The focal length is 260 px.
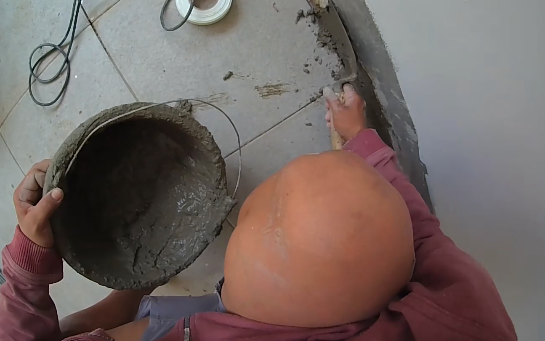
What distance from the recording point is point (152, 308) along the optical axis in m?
0.353

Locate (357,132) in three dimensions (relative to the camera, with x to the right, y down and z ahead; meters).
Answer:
(0.141, -0.060, 0.405)

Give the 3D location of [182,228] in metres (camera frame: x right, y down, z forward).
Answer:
(-0.152, 0.104, 0.417)

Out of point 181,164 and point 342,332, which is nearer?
point 342,332

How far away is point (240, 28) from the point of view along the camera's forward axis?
1.438 feet

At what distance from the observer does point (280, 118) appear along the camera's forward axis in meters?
0.526

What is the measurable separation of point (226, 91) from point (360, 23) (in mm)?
281

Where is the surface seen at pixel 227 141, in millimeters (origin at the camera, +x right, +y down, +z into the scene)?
(-93, -59, 524)

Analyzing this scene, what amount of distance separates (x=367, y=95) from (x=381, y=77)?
0.322 ft

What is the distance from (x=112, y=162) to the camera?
0.374m

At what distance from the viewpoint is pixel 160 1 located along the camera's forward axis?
38.0 centimetres

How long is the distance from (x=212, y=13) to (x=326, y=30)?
23.7 cm

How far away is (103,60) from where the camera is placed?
401mm

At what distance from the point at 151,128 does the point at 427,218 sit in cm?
45.5

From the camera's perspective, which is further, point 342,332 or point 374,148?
point 374,148

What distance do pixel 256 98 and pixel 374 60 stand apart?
0.240 m

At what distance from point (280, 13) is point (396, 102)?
28.4 centimetres

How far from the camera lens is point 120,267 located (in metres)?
0.343

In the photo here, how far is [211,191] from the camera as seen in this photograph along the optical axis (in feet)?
1.338

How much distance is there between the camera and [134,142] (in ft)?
1.263

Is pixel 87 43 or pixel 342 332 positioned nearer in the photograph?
pixel 342 332
